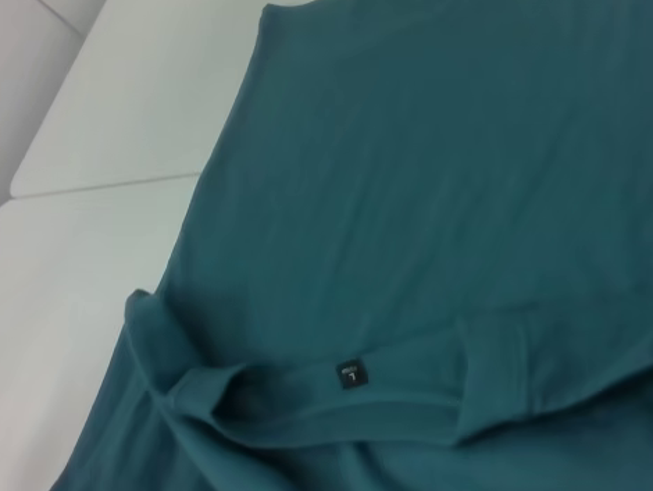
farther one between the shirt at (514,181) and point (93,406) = point (93,406)
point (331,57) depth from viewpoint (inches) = 24.0
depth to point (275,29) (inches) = 26.8
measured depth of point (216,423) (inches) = 18.3
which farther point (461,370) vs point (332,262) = point (332,262)
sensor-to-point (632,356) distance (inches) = 13.7
